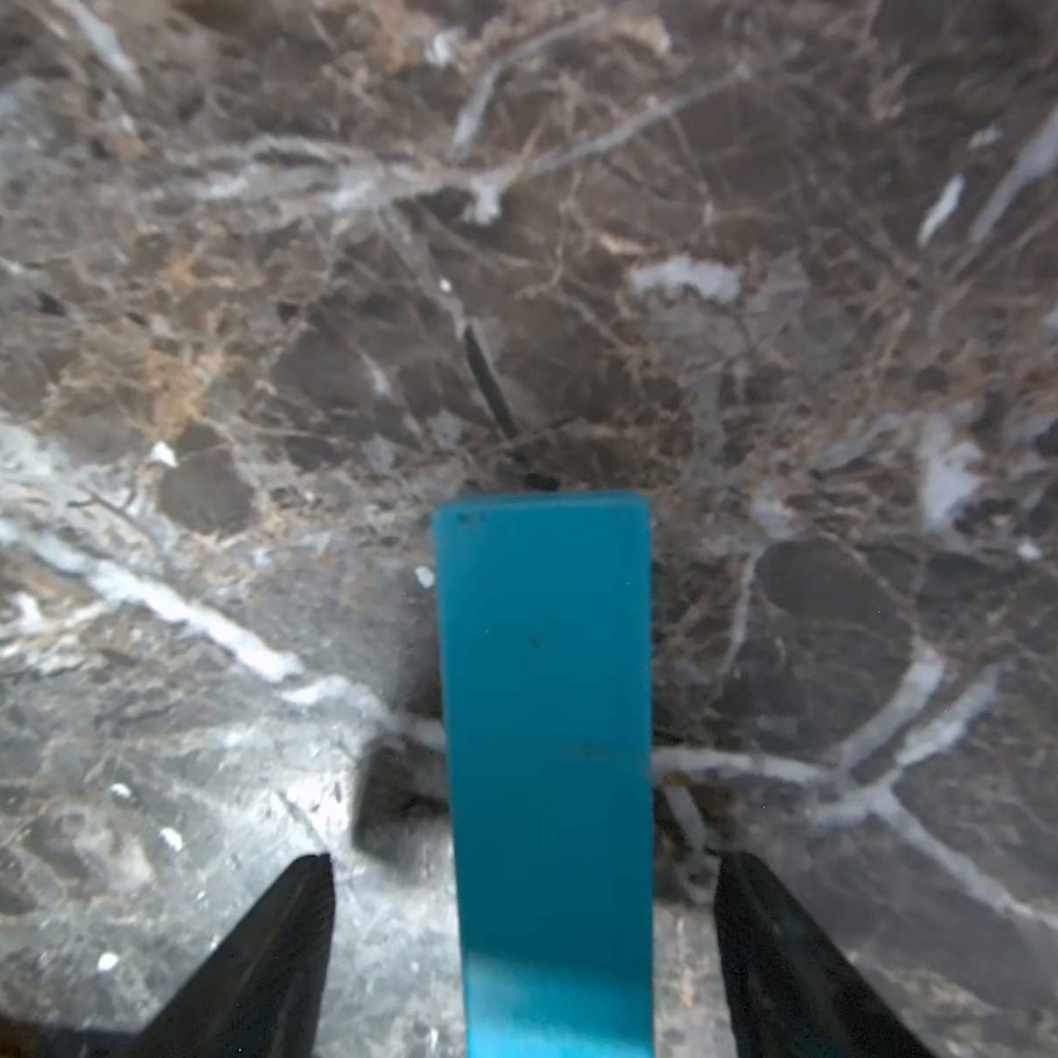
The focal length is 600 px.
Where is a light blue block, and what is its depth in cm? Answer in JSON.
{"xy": [540, 560], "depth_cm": 7.9}
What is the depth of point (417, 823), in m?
0.103
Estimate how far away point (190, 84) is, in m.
0.088
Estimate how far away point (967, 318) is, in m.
0.084
